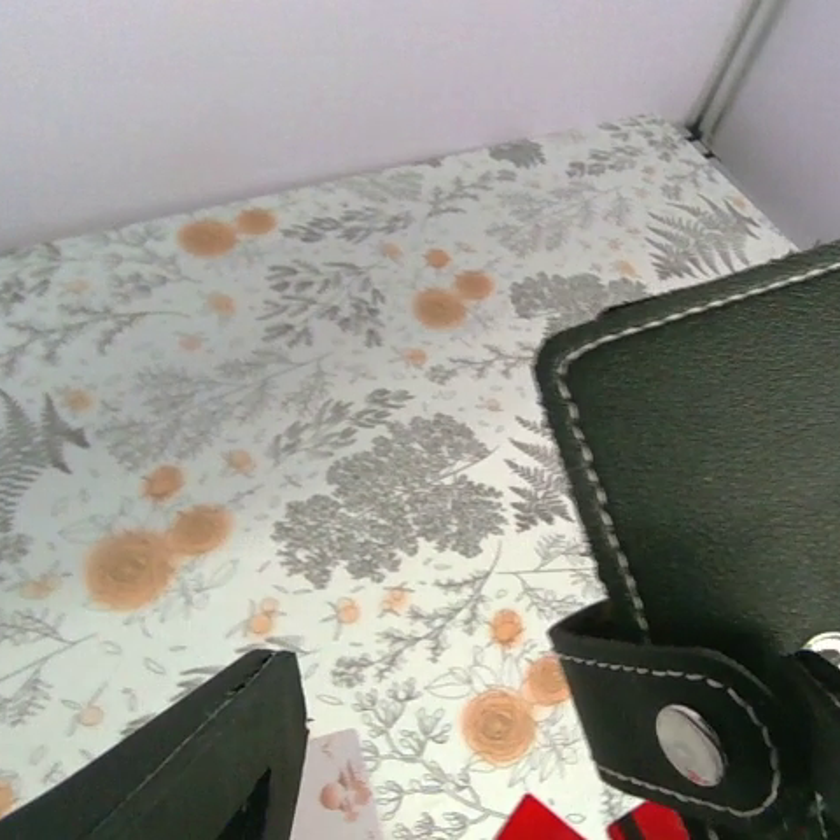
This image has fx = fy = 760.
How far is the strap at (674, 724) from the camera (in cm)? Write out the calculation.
True span ≈ 3.3 cm
Edge pixels: (565, 676), (805, 782)
Span in the image = √((805 - 565)² + (782 - 676)²) = 262 px
Distance from the camera = focal length × true span / span in the image = 760 × 3.3 / 262 = 9.6 cm
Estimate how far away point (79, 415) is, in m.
0.46
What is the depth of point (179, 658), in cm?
39.5
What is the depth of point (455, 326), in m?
0.57
